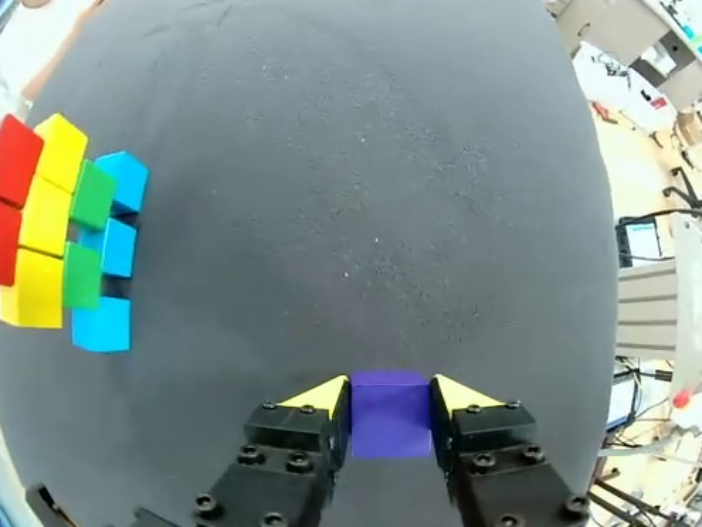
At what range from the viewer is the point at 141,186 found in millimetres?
152

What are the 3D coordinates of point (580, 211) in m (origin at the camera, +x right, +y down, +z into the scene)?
(0.160, -0.038, 0.162)

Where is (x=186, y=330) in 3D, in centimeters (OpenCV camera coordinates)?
(-9.4, 3.7, 14.7)

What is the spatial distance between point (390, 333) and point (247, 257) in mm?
86

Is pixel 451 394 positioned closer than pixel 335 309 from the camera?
Yes

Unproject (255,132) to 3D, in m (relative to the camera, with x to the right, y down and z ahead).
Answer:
(-0.060, -0.080, 0.165)

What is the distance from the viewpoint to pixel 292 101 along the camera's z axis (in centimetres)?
16.9

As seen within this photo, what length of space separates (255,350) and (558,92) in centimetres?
29.8

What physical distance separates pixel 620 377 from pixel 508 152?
83.5 centimetres

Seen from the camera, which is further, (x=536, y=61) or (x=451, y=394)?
(x=536, y=61)

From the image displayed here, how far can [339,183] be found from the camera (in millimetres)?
161

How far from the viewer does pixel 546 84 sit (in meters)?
0.180

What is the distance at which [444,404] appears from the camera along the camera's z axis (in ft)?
0.271

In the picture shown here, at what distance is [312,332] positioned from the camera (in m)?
0.149

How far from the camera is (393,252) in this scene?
0.156 m

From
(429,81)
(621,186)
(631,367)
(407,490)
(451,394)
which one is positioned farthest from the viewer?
(621,186)

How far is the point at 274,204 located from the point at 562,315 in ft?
0.608

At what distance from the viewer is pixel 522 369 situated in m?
0.146

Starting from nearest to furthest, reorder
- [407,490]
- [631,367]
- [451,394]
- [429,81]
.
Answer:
[451,394] < [407,490] < [429,81] < [631,367]

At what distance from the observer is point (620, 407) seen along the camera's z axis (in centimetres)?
50.1

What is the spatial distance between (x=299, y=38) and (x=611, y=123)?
1867 millimetres

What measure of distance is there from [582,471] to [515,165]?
0.773 ft
